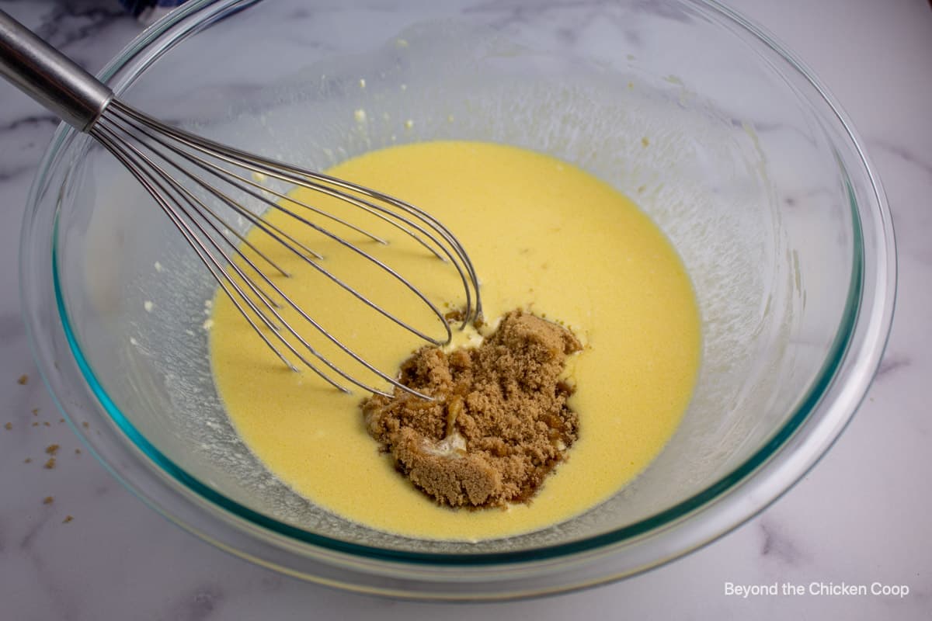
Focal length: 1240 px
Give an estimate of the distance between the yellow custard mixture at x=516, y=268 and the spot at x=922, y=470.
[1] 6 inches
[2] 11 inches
1
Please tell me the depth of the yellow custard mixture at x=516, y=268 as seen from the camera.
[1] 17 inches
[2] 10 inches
1
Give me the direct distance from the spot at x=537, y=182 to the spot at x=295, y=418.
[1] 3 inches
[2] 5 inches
2
